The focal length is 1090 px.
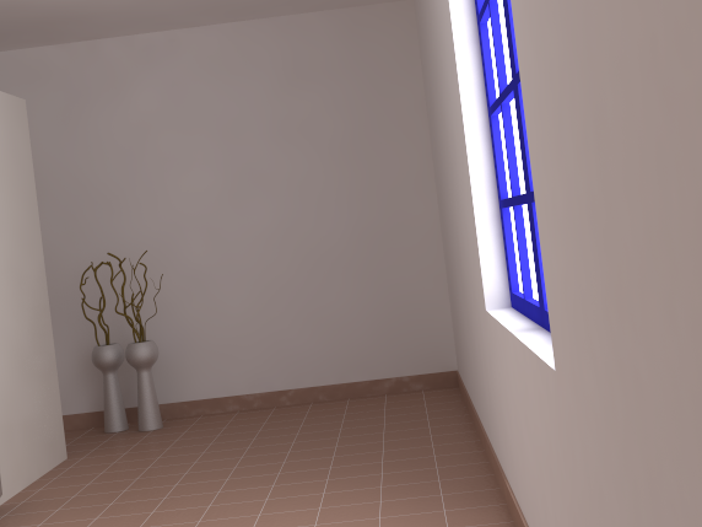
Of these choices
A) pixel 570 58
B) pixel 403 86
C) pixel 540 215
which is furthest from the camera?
pixel 403 86

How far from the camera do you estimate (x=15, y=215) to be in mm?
5654

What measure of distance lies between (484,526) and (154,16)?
159 inches

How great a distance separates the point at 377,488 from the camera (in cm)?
449

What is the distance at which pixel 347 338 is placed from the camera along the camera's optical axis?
7031 millimetres

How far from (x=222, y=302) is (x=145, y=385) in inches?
29.3

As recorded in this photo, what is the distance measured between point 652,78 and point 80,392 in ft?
20.9

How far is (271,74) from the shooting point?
23.0ft

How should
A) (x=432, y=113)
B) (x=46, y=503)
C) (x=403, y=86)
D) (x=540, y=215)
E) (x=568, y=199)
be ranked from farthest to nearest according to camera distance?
(x=403, y=86) > (x=432, y=113) > (x=46, y=503) > (x=540, y=215) > (x=568, y=199)

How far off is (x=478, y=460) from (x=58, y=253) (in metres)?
3.49

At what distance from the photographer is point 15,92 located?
707 cm

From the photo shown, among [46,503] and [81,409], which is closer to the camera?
[46,503]

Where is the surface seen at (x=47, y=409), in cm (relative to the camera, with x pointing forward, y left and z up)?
(582, 162, -78)

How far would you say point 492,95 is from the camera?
12.9 feet

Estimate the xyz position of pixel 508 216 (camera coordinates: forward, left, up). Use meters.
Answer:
(3.93, -0.57, 0.17)

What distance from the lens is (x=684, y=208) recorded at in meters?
1.12

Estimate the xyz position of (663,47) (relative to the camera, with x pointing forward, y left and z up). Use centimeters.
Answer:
(112, -33, 22)

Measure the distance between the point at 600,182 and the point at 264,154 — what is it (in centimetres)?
558

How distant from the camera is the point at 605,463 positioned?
1805 millimetres

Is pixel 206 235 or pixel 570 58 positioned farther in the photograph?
pixel 206 235

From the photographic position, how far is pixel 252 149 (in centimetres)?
702

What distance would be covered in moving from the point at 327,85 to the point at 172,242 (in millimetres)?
1427
